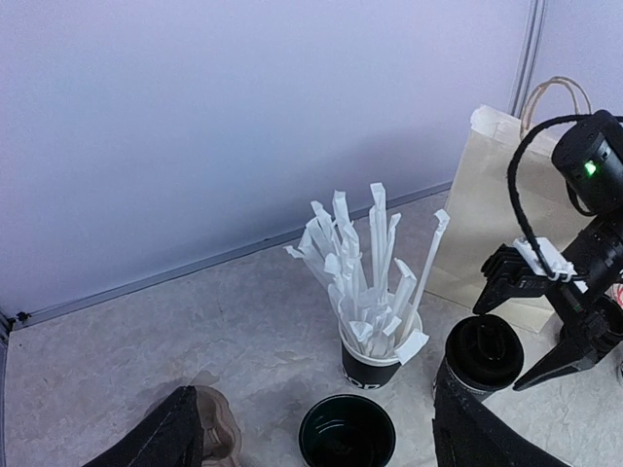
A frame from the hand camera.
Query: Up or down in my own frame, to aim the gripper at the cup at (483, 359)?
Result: down
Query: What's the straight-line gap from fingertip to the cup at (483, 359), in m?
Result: 0.270 m
